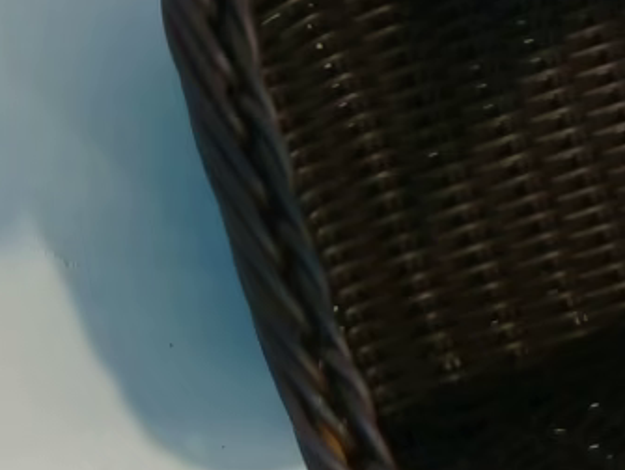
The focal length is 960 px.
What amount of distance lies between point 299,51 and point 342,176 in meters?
0.040

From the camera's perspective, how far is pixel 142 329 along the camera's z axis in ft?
0.952

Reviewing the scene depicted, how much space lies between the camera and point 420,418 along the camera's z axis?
0.294 meters

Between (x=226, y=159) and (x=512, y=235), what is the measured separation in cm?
13.7

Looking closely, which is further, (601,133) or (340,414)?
(601,133)

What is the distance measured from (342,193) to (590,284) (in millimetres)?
89

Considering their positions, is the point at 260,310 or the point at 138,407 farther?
the point at 138,407

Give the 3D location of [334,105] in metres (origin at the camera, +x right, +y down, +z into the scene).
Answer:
(0.007, -0.040, 0.297)

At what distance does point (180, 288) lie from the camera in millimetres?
295

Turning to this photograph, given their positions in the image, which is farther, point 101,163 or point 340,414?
point 101,163

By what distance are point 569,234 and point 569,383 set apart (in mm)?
48

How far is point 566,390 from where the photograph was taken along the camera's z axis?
30.7 centimetres

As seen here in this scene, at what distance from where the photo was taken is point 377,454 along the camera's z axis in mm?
203

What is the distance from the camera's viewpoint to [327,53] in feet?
0.977

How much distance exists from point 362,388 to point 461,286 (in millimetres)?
106

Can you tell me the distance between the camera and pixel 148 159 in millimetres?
297

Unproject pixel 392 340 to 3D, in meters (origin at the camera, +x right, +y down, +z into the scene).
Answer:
(0.024, 0.032, 0.294)

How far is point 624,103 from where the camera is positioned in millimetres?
324

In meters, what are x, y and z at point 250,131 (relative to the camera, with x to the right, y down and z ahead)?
(-0.013, -0.021, 0.199)

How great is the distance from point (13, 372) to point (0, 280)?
2.6cm

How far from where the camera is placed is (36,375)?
27.9 centimetres
